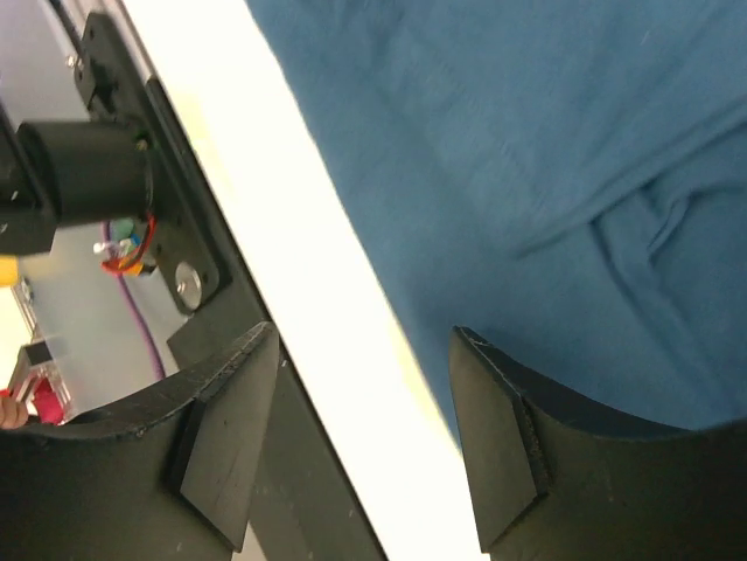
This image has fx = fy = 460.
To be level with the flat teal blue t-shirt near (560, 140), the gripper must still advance four centimetres.
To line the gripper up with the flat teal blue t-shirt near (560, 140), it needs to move six centimetres to the right.
